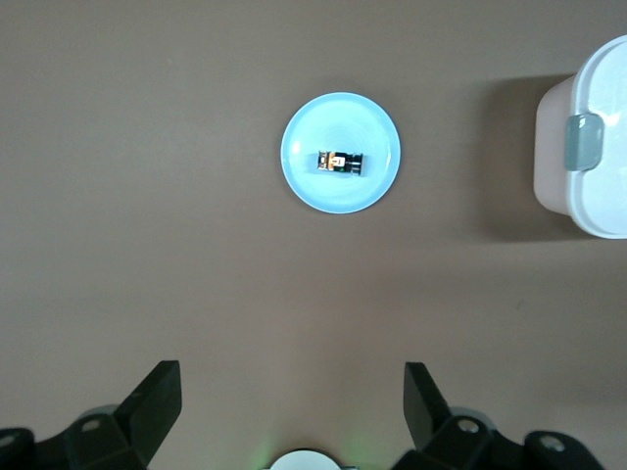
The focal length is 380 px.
Input: Please give distance of the point at pixel 339,162 from the plate at pixel 313,187. Give it in centimeters.
Output: 6.3 centimetres
Input: Looking from the camera, how much further away is the point at 265,447 than the point at pixel 339,162? Give it in centimeters.
Output: 12.5 centimetres
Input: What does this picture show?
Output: A robot gripper's view of a plain surface with a small battery-like cylinder on a light blue plate and a white lidded container off to the right.
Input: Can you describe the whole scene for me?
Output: A light blue round plate sits on a plain greyish-brown surface, holding a small black and copper-coloured cylinder that looks like a battery. At the right edge is a partly visible white container with a lid and a grey-blue clip. Two black gripper fingers reach in from the bottom corners, with a white rounded object between them at the bottom edge.
Input: Give me the depth of the plate at pixel 313,187. Give it in centimeters.
Output: 61.6 centimetres
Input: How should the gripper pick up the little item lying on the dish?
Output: Pinch it gently across its narrow sides.
